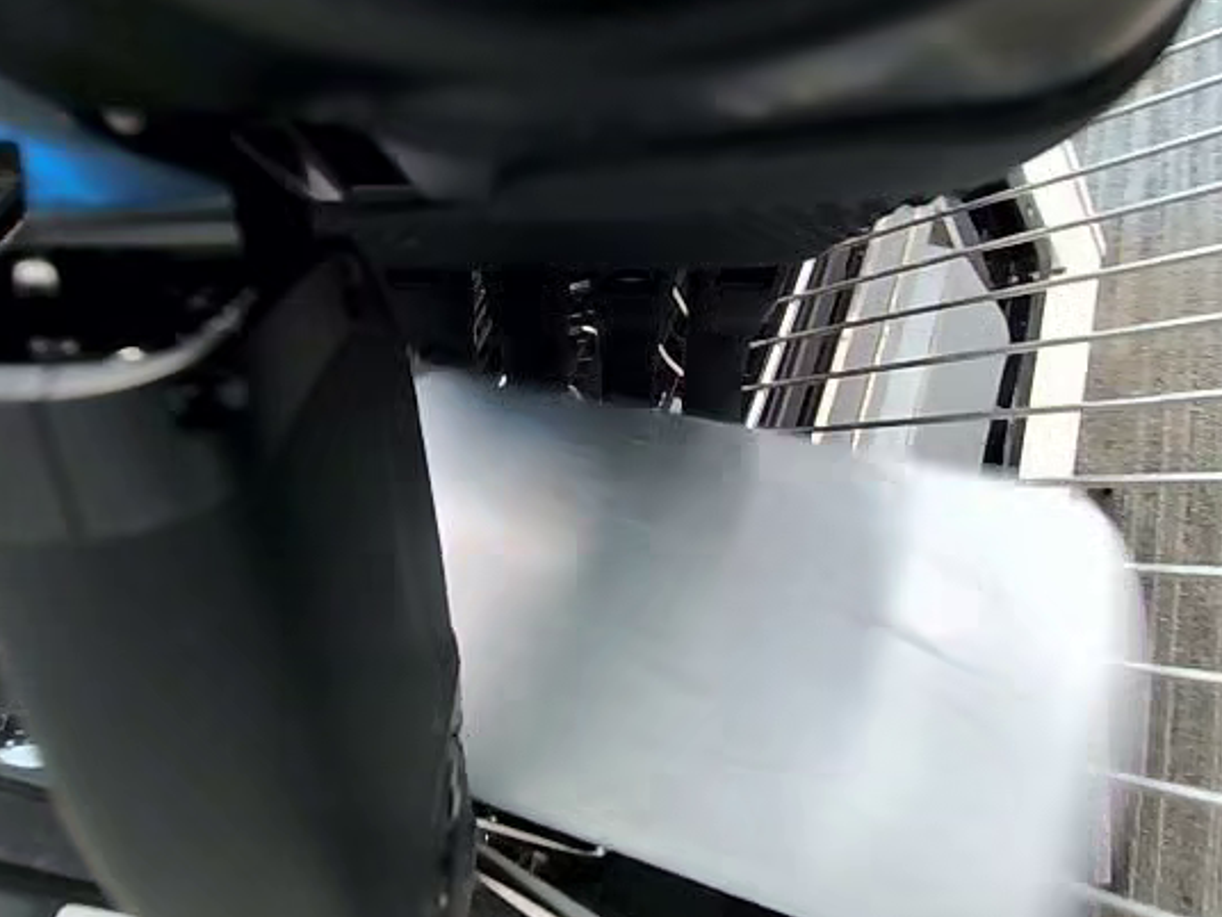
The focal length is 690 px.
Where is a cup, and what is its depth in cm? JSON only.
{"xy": [762, 648], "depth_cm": 10.2}
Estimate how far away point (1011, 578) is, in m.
0.097
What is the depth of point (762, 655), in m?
0.102
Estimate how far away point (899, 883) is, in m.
0.089
